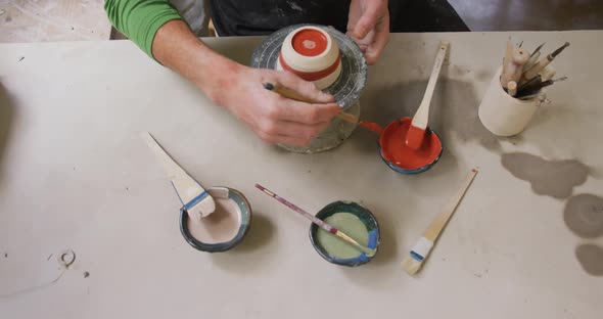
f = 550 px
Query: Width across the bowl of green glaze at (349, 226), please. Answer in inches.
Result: 4.1 inches
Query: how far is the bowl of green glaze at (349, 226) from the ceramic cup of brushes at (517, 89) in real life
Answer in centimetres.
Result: 32.9 centimetres
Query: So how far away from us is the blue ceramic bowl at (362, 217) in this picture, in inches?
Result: 33.1 inches
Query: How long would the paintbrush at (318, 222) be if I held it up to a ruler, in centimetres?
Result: 20.6 centimetres
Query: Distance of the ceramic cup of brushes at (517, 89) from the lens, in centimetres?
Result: 83.0 centimetres
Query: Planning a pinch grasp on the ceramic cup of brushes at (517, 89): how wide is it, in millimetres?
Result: 82 millimetres
